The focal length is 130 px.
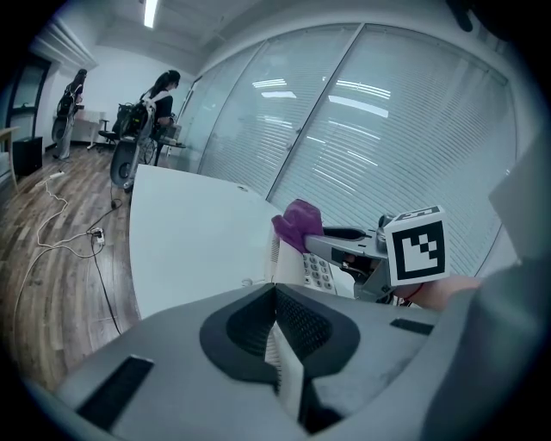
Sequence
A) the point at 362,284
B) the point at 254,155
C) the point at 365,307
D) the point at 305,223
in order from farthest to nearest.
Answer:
the point at 254,155 → the point at 305,223 → the point at 362,284 → the point at 365,307

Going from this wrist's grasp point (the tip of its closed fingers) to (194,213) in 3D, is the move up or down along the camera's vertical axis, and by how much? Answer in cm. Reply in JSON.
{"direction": "up", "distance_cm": 6.8}

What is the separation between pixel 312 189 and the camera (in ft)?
2.04

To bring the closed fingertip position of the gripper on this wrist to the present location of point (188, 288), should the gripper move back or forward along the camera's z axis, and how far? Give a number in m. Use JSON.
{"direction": "forward", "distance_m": 0.042}

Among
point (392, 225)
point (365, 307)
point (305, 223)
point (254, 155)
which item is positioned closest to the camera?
point (365, 307)

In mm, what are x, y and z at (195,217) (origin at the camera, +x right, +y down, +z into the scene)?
(-199, -3, 296)

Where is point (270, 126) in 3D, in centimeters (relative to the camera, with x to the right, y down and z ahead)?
(-2.7, -59.9, 73.9)

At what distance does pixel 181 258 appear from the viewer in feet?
0.60

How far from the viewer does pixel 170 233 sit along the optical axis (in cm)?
21.3

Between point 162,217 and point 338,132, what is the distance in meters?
0.75

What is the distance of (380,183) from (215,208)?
0.64 m

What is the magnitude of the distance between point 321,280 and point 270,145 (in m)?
0.77

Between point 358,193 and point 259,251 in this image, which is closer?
point 259,251

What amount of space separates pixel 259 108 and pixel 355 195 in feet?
2.98

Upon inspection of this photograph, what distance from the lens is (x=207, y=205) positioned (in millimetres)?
376

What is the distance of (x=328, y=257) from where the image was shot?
175 millimetres

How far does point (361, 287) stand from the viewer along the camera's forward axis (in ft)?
0.46

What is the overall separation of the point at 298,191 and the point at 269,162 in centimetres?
26.1

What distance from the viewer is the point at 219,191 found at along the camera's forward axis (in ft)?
1.71

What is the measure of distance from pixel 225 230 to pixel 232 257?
0.302ft

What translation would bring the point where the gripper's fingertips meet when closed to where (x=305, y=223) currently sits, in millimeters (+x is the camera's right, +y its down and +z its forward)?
(43, -45, 106)

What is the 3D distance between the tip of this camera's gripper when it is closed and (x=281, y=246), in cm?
11.3

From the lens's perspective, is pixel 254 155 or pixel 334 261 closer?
pixel 334 261

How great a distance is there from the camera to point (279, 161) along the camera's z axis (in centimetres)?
69.2

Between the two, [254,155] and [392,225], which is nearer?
[392,225]

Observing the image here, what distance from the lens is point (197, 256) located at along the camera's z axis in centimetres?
20.7

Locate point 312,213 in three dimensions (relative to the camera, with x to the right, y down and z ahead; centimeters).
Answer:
(6.8, -1.0, 22.9)
